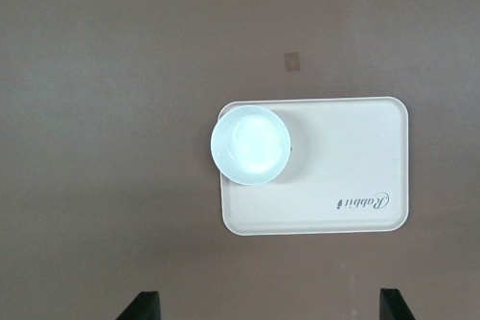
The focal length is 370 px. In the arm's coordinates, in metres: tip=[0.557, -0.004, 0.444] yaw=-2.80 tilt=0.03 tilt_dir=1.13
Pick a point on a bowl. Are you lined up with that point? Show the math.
Bowl: pixel (250, 138)
Going straight down, the gripper lands at: (295, 164)
Error right in the picture: about -0.070 m
Error up in the picture: about 0.044 m
Picture right, in the arm's axes = (cos(yaw), sin(yaw)) = (cos(-2.80), sin(-2.80)) = (-0.942, -0.335)
Picture up, in the arm's axes = (-sin(yaw), cos(yaw)) = (0.335, -0.942)
Move = error right * picture right + error up * picture up = -0.070 * (-0.942, -0.335) + 0.044 * (0.335, -0.942) = (0.081, -0.018) m
New position = tip + move = (0.557, -0.004) + (0.081, -0.018) = (0.638, -0.022) m
Length of the move = sqrt(0.081^2 + (-0.018)^2) = 0.083 m
Lined up (within 0.02 m)? 0.083 >= 0.02, so no
